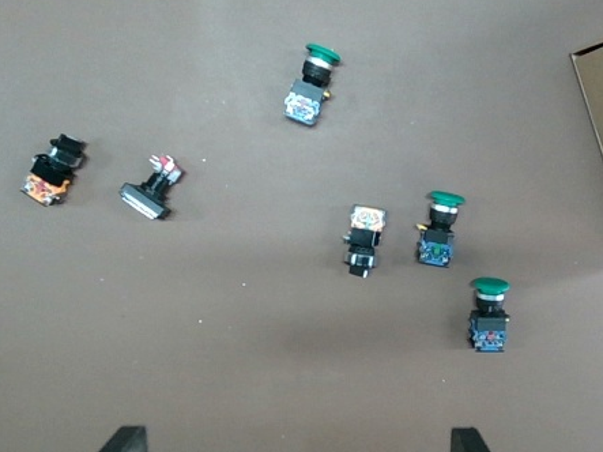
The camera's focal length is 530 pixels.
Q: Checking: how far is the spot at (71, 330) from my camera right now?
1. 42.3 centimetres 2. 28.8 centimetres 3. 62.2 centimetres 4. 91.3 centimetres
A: 3. 62.2 centimetres
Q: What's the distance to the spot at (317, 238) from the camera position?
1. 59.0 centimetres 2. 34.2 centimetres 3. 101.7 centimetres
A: 1. 59.0 centimetres
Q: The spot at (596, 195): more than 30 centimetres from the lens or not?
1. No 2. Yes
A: 2. Yes
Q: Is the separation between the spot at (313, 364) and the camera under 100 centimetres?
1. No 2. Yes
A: 2. Yes
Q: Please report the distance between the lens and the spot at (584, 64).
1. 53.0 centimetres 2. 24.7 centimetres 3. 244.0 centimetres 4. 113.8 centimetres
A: 1. 53.0 centimetres
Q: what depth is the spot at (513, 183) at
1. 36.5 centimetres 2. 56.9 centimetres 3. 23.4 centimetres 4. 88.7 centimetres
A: 2. 56.9 centimetres
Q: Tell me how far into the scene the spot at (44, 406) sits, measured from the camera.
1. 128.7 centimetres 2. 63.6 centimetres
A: 2. 63.6 centimetres
